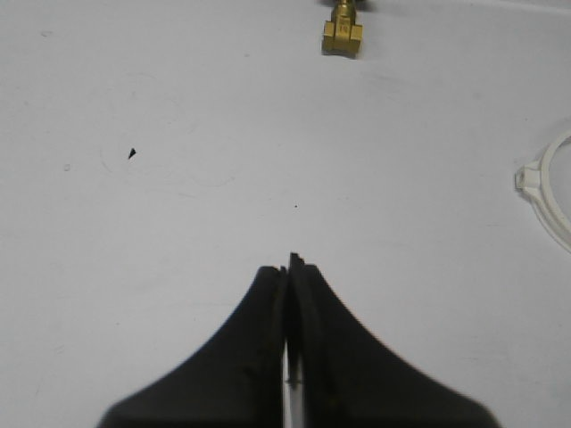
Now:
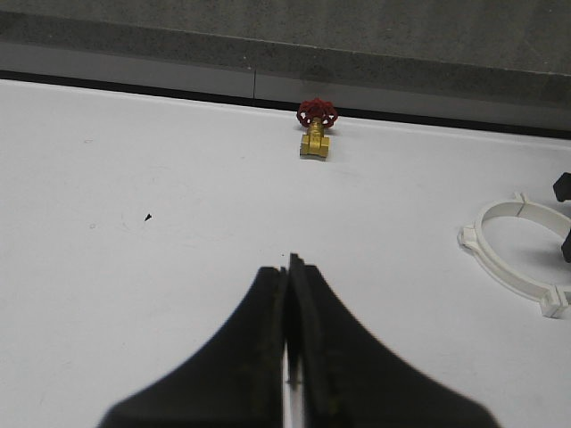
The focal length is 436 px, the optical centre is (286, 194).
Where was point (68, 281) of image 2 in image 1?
[46, 245]
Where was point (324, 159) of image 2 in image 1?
[354, 55]
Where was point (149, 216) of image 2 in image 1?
[133, 151]
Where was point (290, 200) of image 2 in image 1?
[307, 122]
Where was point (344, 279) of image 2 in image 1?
[368, 238]
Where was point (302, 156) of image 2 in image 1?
[324, 51]
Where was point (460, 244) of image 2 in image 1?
[517, 188]
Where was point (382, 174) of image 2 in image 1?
[429, 78]
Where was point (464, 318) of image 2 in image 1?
[506, 291]
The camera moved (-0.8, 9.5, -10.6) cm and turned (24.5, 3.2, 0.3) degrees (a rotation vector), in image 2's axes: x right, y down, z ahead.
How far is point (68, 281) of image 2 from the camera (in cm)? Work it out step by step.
Same point in image 1: (46, 245)
Lens distortion: small
Corrected for the turn = (46, 245) rotated by (-24.5, -3.2, -0.3) degrees = (-30, 466)
Shift in y = 466 - 281 = 185 px
Pixels from centre = 466 - 194 = 272 px
Depth = (focal length · move down - pixels from centre · move ahead) / shift = (436 · 9.5 - 272 · (-10.6)) / 185 = (4142 - (-2883.2)) / 185 = 7025.2 / 185 = 38.0 cm
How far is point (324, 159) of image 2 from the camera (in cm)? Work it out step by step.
Same point in image 1: (354, 55)
Lens distortion: small
Corrected for the turn = (354, 55) rotated by (-24.5, -3.2, -0.3) degrees = (326, 246)
Shift in y = 246 - 159 = 87 px
Pixels from centre = 246 - 194 = 52 px
Depth = (focal length · move down - pixels from centre · move ahead) / shift = (436 · 9.5 - 52 · (-10.6)) / 87 = (4142 - (-551.2)) / 87 = 4693.2 / 87 = 53.9 cm
